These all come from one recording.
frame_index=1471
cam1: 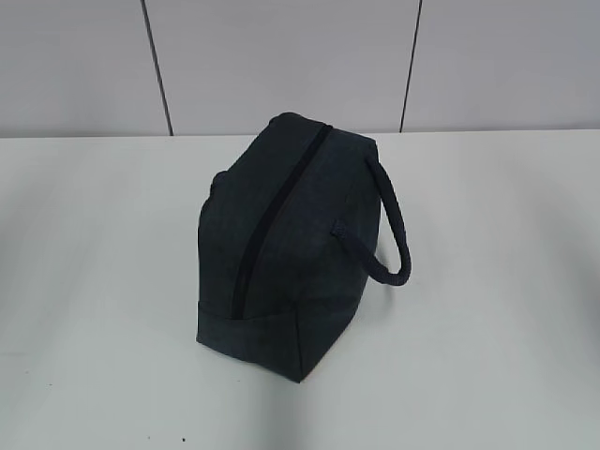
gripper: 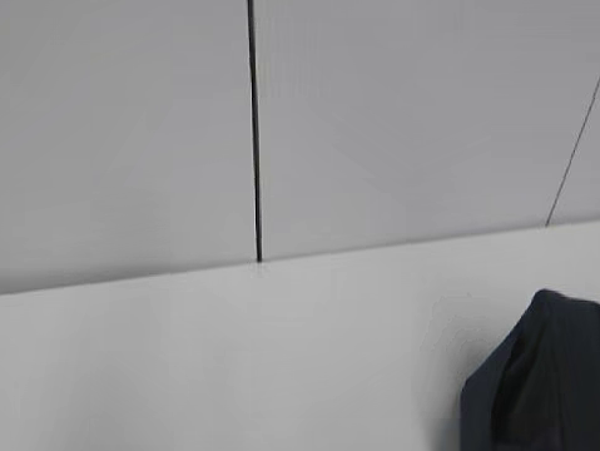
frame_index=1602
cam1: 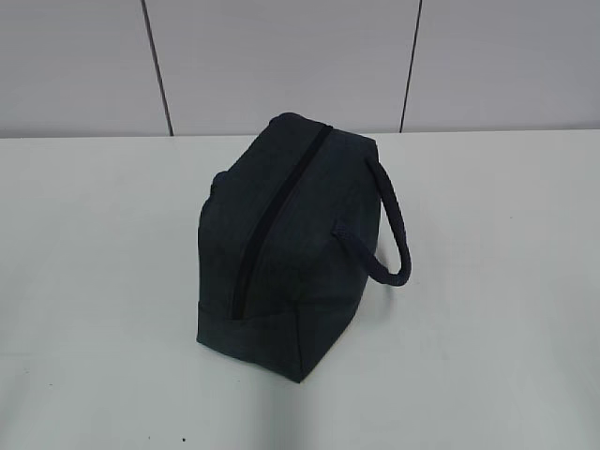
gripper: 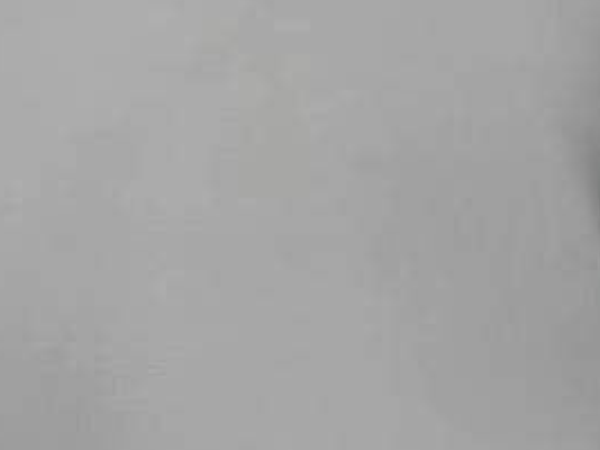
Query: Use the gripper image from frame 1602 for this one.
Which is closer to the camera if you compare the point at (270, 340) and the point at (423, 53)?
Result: point at (270, 340)
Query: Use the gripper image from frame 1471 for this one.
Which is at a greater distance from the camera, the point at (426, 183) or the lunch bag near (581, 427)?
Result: point at (426, 183)
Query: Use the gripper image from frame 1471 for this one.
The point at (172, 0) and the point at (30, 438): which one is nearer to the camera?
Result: point at (172, 0)
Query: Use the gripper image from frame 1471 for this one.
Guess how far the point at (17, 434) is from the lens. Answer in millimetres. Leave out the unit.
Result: 617
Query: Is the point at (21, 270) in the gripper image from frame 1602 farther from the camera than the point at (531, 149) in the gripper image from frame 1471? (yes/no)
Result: No.
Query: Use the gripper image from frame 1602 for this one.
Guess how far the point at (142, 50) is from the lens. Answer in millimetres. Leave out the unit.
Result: 601
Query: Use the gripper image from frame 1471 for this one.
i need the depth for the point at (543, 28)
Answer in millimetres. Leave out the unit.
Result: 611
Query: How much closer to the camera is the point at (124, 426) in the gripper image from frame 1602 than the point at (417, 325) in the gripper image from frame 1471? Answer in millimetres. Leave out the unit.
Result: 263
